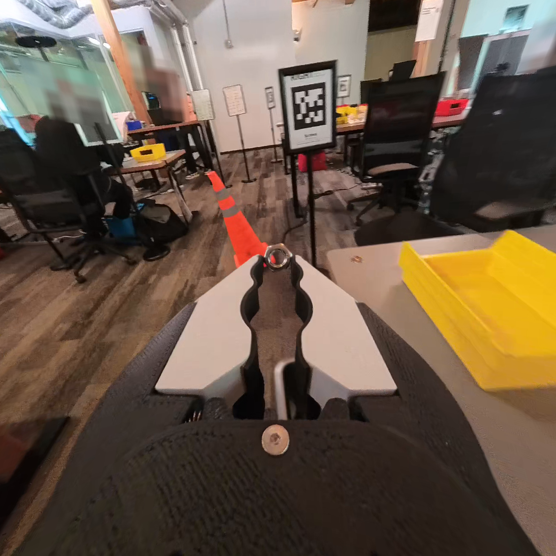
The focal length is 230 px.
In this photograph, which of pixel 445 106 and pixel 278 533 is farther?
pixel 445 106

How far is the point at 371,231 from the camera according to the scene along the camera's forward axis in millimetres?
1143

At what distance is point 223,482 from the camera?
0.145ft

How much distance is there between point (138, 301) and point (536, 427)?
1908 mm

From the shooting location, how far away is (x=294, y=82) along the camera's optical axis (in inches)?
37.26

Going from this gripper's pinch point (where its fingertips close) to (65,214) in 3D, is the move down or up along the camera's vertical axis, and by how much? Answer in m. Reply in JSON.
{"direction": "up", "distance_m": 0.465}

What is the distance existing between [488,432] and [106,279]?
2.382m

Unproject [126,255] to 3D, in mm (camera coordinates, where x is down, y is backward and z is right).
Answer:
(-201, -2061, -1337)

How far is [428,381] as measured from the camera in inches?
2.60

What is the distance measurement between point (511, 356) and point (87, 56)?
690.0 cm

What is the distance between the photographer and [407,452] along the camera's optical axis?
48mm

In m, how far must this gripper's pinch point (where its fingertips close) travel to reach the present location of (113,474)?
0.124

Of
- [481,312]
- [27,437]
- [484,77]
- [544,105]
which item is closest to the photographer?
[481,312]

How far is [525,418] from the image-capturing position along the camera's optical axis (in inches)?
12.17

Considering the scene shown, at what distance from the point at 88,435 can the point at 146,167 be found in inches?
98.28

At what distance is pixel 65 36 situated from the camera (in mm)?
4108

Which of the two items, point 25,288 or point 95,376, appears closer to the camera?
point 95,376

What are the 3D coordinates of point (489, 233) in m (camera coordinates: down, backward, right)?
(-0.124, -0.657, 0.595)

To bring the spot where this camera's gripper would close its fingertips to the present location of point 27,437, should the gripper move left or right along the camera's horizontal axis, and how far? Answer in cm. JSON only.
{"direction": "left", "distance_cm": 108.6}

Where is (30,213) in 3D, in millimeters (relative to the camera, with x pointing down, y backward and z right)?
(-480, -1747, -1854)

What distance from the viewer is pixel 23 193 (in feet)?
5.417

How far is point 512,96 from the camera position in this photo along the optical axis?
2.741ft

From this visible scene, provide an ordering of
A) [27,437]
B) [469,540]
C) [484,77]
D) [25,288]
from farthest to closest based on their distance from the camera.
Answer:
[25,288] → [27,437] → [484,77] → [469,540]

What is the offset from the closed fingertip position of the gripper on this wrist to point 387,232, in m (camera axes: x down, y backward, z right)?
(-0.203, -0.951, 0.519)

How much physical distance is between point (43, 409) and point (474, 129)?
2.286 m

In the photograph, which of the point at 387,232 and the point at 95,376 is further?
the point at 95,376

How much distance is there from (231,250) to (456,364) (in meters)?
1.890
